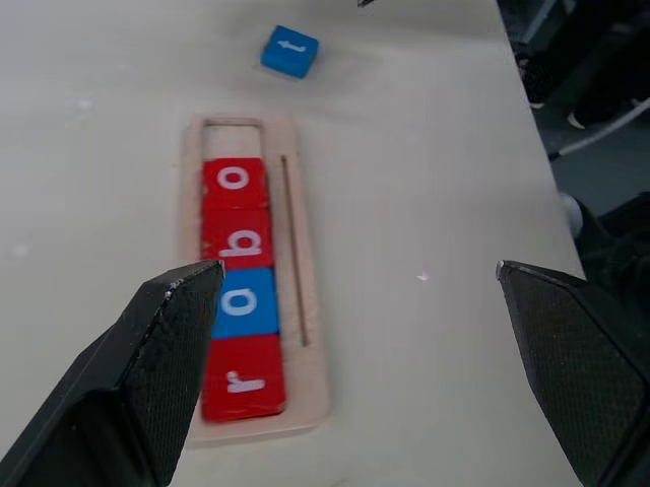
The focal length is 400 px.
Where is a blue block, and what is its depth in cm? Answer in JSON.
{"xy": [289, 53], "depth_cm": 24.1}
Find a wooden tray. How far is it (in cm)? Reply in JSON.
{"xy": [213, 136], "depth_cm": 21.6}
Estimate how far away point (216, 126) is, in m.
0.22
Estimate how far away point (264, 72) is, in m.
0.24
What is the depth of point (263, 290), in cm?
16.9
